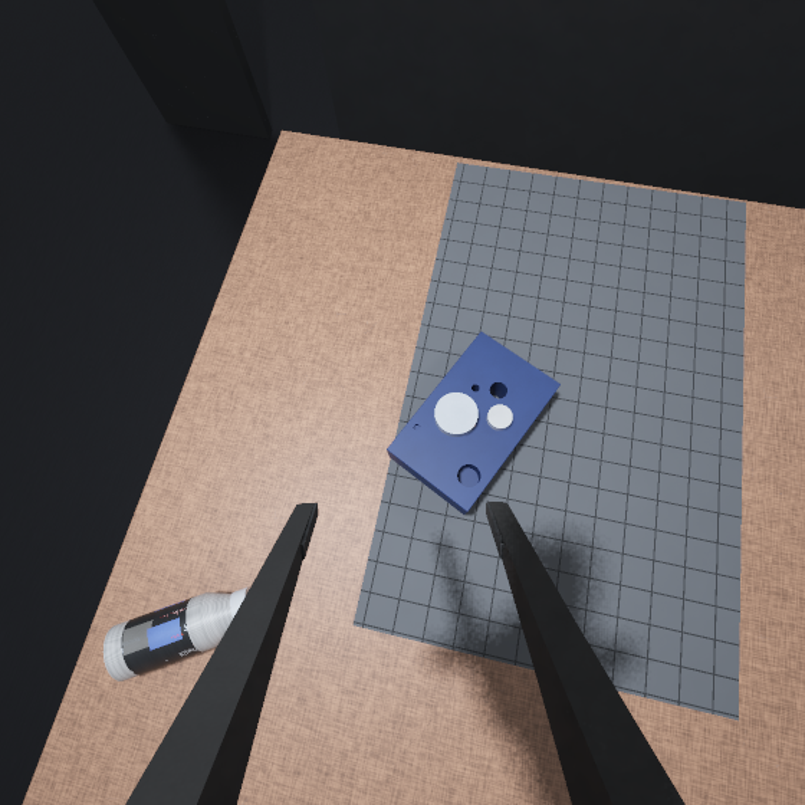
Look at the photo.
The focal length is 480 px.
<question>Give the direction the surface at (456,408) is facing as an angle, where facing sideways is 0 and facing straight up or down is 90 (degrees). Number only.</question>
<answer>90</answer>
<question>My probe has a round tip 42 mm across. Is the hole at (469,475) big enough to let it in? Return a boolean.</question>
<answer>False</answer>
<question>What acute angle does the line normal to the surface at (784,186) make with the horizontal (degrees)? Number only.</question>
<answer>0</answer>
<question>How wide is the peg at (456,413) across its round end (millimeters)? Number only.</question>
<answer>38</answer>
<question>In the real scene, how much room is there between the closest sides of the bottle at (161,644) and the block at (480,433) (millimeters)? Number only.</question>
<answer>167</answer>
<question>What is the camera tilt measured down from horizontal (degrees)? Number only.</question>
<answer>73</answer>
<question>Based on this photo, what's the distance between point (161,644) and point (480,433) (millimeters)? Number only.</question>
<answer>314</answer>
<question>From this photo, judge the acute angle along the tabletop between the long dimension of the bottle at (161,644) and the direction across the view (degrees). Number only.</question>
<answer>19</answer>
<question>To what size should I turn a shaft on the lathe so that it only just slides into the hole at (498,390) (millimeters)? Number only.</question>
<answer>16</answer>
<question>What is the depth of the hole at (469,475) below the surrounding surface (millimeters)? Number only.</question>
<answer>19</answer>
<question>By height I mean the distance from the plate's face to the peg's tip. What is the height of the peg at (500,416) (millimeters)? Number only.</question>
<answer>9</answer>
